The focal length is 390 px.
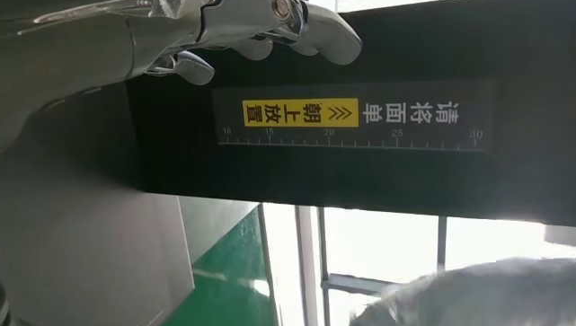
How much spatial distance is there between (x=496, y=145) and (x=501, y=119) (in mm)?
15

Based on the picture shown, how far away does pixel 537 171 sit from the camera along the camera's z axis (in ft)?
0.706

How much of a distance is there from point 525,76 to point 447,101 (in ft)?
0.124

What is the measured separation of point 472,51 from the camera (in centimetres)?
20.7

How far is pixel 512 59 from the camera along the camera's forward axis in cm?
20.2

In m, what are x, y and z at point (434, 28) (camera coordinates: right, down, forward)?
(0.078, -0.072, 0.209)

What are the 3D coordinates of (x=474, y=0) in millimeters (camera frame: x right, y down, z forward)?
(95, -83, 199)

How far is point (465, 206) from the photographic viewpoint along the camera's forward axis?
234mm

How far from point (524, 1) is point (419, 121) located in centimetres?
7.6

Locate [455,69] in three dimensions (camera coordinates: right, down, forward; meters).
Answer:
(0.089, -0.050, 0.212)

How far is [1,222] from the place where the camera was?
19.6cm

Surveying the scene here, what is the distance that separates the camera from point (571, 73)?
19.6cm

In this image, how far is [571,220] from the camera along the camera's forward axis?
0.712ft

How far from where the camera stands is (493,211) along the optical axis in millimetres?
229

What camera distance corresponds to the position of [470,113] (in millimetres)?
217

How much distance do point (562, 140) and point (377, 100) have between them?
94 mm

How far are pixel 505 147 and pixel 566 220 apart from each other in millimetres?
50

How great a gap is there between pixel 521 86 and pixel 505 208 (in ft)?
0.224
